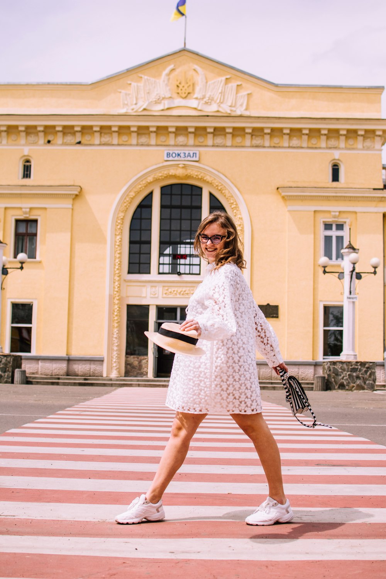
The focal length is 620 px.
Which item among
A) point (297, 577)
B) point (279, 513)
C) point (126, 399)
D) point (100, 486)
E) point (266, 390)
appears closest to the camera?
point (297, 577)

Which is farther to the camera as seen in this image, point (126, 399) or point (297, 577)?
point (126, 399)

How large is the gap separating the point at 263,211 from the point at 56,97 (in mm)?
10257

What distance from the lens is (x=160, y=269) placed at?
2652cm

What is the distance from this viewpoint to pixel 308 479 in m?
5.23

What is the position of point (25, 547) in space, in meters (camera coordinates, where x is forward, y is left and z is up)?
(3.27, 0.89, -1.36)

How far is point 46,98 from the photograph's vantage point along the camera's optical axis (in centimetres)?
2689

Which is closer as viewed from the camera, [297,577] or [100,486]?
[297,577]

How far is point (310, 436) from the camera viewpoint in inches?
321

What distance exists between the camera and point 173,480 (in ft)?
16.6

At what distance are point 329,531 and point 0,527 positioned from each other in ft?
6.32

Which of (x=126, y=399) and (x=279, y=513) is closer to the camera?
(x=279, y=513)

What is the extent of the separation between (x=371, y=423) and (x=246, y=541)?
716 cm

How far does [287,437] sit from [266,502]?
435cm

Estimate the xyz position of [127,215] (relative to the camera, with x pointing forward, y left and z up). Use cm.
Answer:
(2636, 281, 313)

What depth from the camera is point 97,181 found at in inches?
1040

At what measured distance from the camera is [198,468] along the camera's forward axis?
5.63 m

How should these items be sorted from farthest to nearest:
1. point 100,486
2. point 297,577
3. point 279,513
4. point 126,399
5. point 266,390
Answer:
point 266,390, point 126,399, point 100,486, point 279,513, point 297,577

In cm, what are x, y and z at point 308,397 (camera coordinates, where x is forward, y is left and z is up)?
(1725, -322, -300)

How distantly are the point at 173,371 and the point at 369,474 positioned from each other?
8.15 ft

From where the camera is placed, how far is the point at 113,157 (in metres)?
26.6

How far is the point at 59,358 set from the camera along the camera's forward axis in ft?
83.6

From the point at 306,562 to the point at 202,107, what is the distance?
25.2 metres
